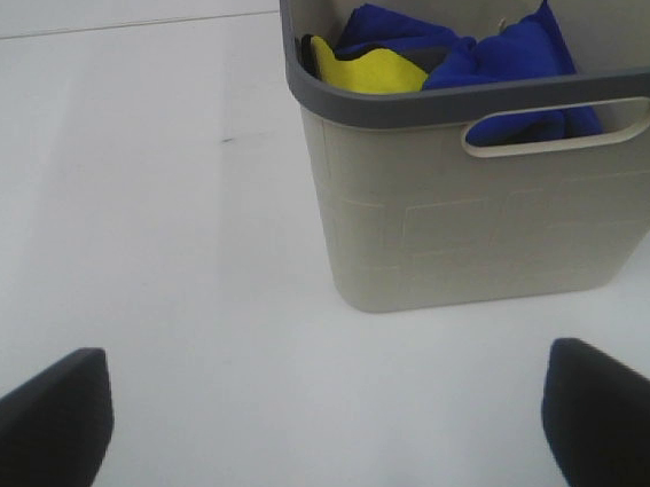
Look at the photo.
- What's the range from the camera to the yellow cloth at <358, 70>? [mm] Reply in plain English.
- The z-distance from the camera to the yellow cloth at <358, 70> is 514 millimetres.
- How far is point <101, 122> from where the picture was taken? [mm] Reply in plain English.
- Point <101, 122> has a depth from the camera of 601 millimetres.
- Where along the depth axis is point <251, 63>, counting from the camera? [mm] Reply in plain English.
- From the lens, point <251, 63> is about 660 millimetres away.
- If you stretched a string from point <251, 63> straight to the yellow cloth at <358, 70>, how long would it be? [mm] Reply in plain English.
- The yellow cloth at <358, 70> lies at a distance from point <251, 63> of about 193 millimetres.
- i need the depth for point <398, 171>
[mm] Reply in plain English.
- The estimated depth of point <398, 171> from the camera is 300 millimetres.
